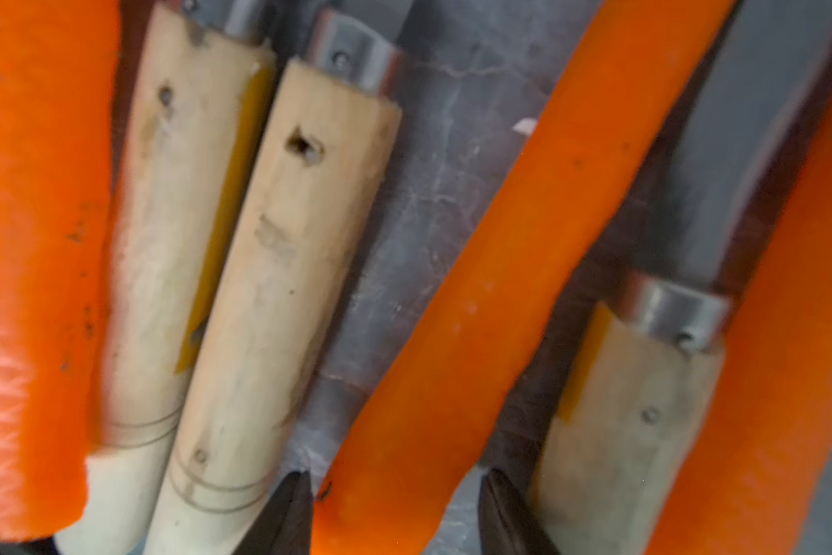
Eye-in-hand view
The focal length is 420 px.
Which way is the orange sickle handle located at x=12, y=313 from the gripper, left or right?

Left.

